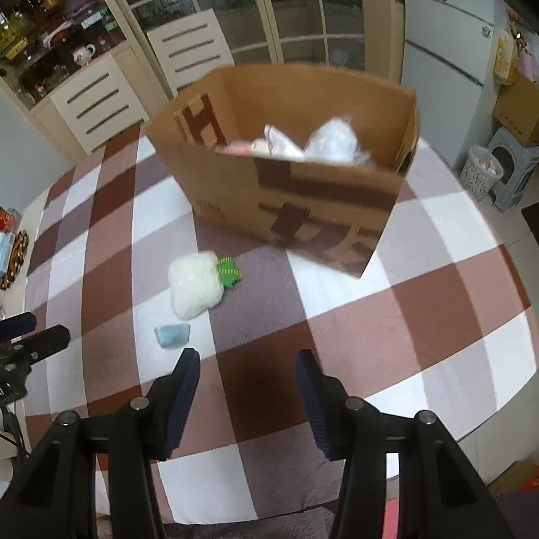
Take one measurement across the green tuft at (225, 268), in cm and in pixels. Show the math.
Real size ≈ 3.3 cm
Edge pixels: (219, 259), (234, 283)
Size in the image = √((234 − 219)² + (283 − 259)²) = 28 px
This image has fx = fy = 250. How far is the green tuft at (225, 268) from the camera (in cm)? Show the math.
Distance from the camera = focal length × real size ÷ size in the image = 250 × 3.3 ÷ 28 = 29.5 cm
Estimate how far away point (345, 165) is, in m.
0.128
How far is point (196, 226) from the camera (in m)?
0.339
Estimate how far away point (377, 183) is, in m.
0.129
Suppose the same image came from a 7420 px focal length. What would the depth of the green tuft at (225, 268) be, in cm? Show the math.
Distance from the camera = focal length × real size ÷ size in the image = 7420 × 3.3 ÷ 28 = 874.5 cm
